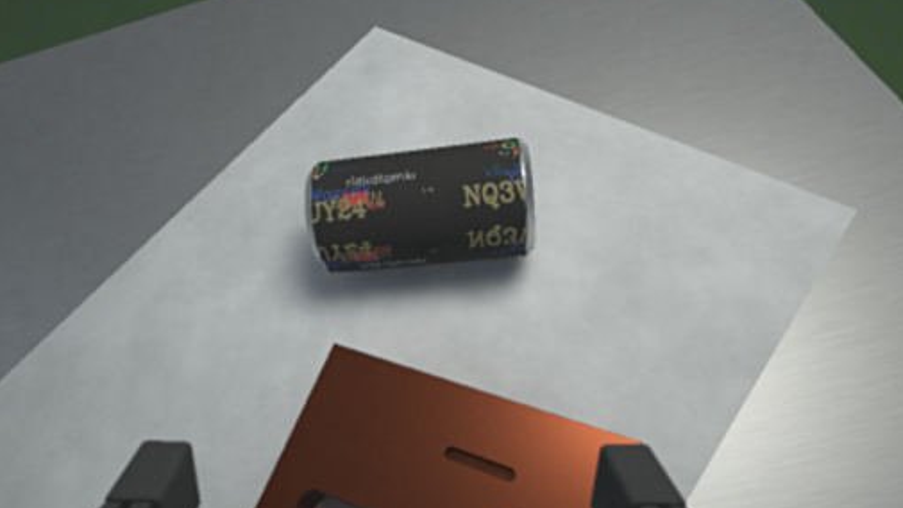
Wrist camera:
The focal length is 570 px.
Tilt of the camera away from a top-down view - 33°
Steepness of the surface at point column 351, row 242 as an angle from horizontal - 64°
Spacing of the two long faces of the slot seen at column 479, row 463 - 7 millimeters
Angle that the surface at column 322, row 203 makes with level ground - 23°
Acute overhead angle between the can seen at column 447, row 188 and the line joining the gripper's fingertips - 0°
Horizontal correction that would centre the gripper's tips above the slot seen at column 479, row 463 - 36 millimeters
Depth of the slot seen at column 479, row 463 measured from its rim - 7 millimeters
